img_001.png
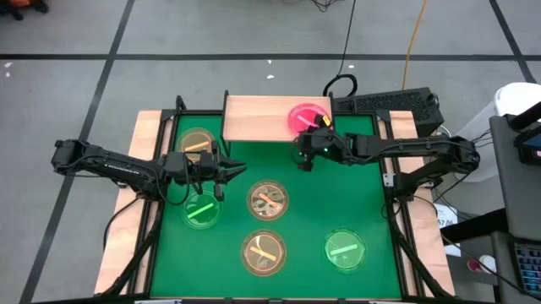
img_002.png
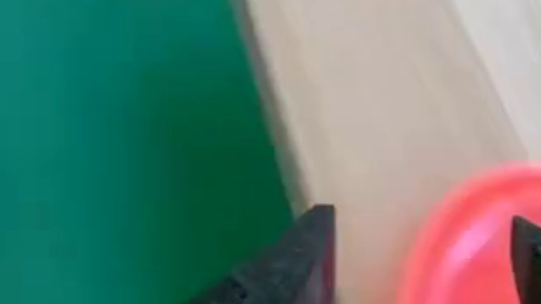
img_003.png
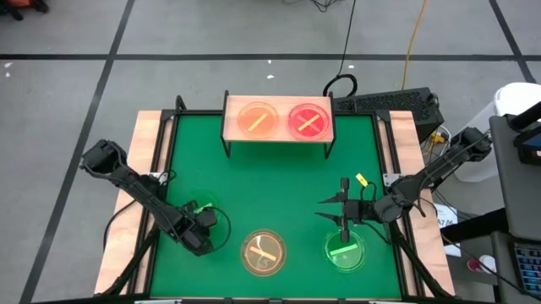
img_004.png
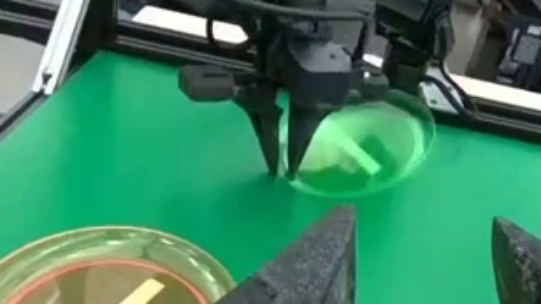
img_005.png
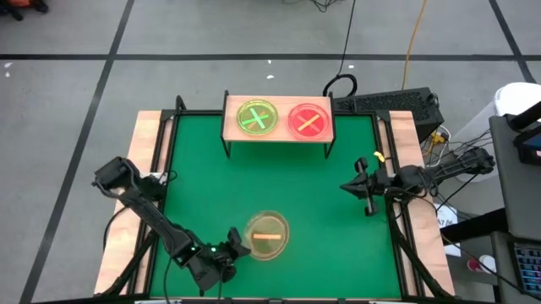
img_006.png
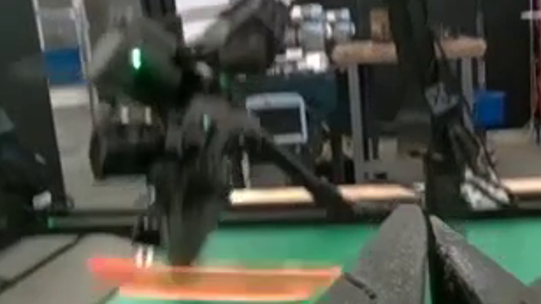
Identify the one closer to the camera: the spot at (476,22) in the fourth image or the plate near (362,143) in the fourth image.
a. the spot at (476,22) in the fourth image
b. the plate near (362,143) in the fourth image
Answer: b. the plate near (362,143) in the fourth image
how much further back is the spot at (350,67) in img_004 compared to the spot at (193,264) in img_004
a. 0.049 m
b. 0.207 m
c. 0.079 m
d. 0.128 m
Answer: c. 0.079 m
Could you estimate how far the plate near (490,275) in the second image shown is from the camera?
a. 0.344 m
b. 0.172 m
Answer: b. 0.172 m
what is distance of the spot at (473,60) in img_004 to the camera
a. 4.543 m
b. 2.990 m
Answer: b. 2.990 m
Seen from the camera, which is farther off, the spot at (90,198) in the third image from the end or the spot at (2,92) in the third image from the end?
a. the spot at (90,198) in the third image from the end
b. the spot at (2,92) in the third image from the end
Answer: b. the spot at (2,92) in the third image from the end
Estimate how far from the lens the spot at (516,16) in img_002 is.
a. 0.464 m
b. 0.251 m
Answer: b. 0.251 m
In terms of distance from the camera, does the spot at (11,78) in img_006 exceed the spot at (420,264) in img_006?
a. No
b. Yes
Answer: b. Yes
